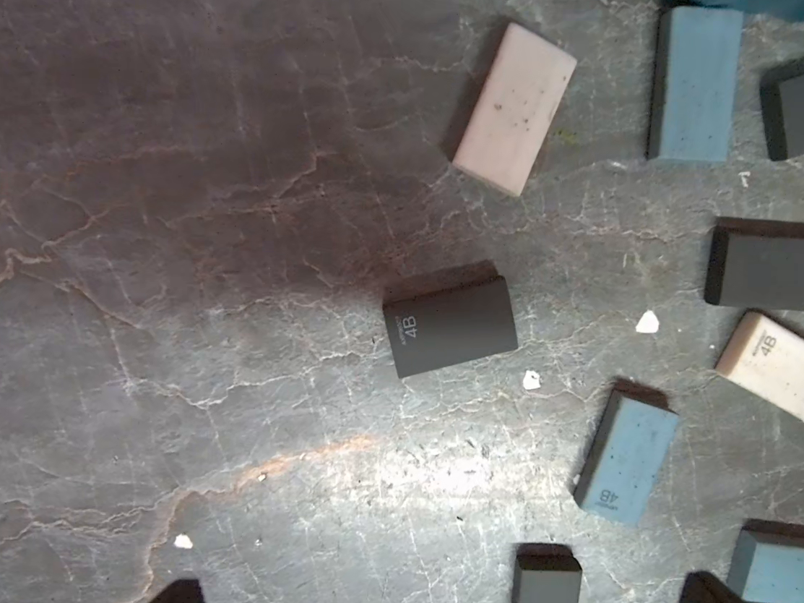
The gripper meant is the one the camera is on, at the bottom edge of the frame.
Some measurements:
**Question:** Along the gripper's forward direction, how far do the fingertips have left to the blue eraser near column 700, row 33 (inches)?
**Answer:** 4.7 inches.

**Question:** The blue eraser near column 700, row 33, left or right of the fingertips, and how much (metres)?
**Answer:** Right 0.084 metres.

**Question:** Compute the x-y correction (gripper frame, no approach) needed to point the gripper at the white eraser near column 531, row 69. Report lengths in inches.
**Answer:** Right 1.1 inches, up 3.4 inches.

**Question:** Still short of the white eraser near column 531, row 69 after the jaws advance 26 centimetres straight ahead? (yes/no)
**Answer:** No.

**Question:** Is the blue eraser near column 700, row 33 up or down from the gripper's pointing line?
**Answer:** Up.

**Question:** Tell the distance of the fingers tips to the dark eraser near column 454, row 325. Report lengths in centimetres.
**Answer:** 8.9 centimetres.

